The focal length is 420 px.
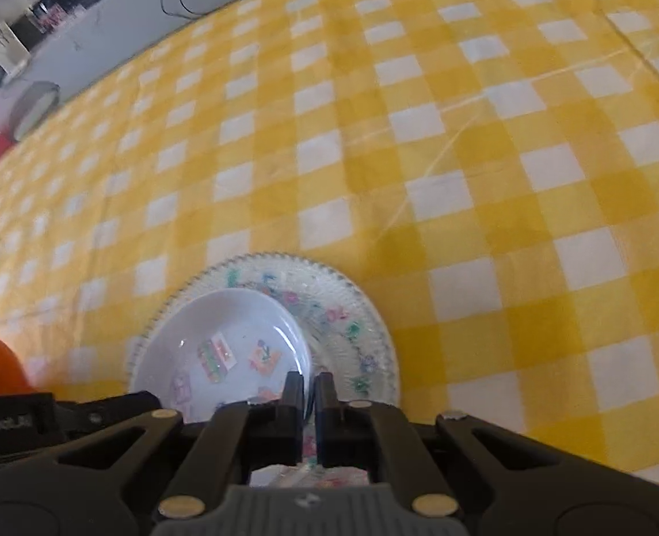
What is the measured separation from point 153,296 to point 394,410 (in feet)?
0.702

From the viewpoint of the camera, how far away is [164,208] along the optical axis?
0.302 m

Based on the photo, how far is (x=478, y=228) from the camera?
0.204 m

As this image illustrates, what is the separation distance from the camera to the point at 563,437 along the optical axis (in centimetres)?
14.8

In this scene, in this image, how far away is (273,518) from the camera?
5.2 centimetres

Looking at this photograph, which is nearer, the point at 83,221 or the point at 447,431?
the point at 447,431

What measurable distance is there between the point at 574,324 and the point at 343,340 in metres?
0.104

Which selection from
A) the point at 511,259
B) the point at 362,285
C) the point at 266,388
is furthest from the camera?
the point at 362,285

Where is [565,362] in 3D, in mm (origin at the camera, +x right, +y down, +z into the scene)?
(101, 39, 161)

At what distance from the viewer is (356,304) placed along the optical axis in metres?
0.191

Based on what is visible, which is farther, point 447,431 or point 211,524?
point 447,431

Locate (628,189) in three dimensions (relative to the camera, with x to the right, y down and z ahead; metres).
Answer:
(0.154, -0.041, 0.180)

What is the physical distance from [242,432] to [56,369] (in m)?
0.273

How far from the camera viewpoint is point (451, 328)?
18.7 centimetres

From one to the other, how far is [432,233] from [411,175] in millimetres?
40

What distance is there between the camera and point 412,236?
216 millimetres

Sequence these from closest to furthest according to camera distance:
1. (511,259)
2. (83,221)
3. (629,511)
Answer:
(629,511) → (511,259) → (83,221)

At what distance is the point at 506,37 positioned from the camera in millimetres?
258

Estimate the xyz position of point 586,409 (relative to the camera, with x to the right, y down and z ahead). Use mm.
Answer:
(107, 57, 149)

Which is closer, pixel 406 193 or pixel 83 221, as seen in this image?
pixel 406 193

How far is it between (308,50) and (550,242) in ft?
0.828

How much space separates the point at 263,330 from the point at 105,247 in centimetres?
20.8

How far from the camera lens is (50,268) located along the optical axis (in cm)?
33.7
